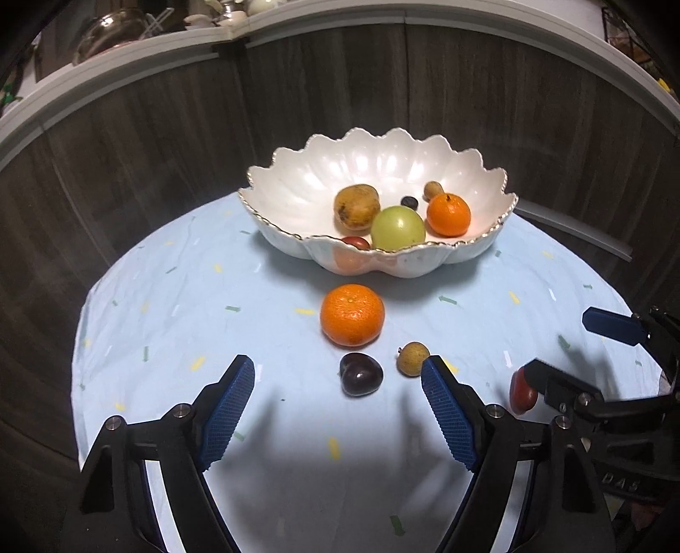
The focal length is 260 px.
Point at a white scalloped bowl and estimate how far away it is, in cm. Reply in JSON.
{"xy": [297, 191], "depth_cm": 31.2}
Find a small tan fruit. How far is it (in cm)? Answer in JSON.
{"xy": [412, 358], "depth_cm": 15.6}
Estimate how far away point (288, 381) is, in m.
0.173
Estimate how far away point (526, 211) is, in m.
0.404
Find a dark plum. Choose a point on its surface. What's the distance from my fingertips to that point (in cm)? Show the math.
Where the fingertips would meet: at (336, 356), depth ≈ 13.1 cm
Dark plum: at (360, 374), depth ≈ 15.0 cm
Ahead = object depth − fingertip depth = 15.0 − 13.1 = 1.9 cm
Right of the fingertips ≈ 1.5 cm
Down from the fingertips ≈ 1.7 cm
Straight-line distance = √(ahead² + right² + down²) = √(1.9² + 1.5² + 1.7²) = 3.0 cm
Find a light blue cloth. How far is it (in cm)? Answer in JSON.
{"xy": [191, 319], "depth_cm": 21.4}
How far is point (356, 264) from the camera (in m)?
0.176
